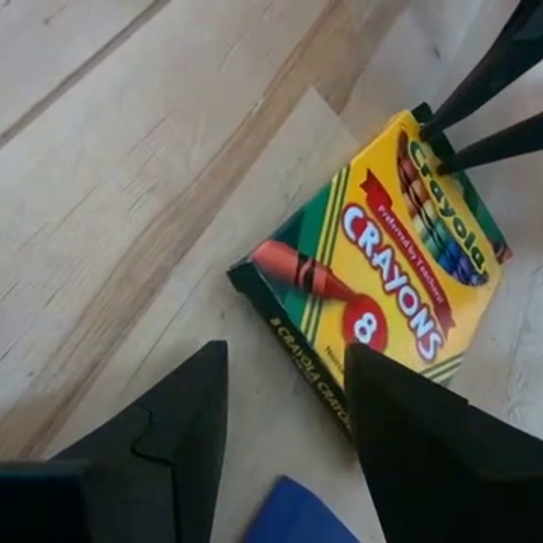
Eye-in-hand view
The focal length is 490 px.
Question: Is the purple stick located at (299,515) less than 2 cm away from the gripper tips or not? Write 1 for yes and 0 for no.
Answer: 0

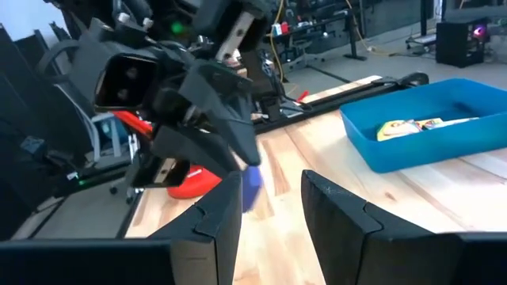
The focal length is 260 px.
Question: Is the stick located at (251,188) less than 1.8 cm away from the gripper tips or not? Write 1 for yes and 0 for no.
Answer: 0

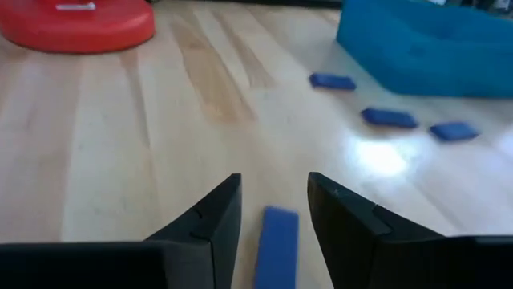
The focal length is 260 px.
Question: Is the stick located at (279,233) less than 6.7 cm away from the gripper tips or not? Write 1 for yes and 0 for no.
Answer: 1

